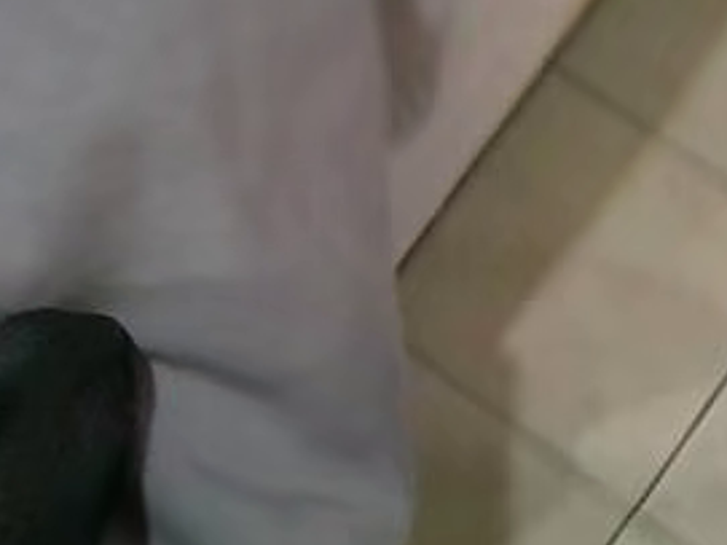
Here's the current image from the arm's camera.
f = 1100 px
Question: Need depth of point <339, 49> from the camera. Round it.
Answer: 13 cm

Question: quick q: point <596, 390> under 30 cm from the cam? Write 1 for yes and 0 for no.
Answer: 0

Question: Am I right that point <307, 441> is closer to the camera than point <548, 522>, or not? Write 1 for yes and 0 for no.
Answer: 1

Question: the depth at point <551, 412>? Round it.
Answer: 62 cm

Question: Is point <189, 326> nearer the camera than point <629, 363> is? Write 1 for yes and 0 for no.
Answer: 1

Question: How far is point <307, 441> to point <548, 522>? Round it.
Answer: 53 cm

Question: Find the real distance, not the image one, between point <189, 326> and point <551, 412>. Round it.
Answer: 53 cm

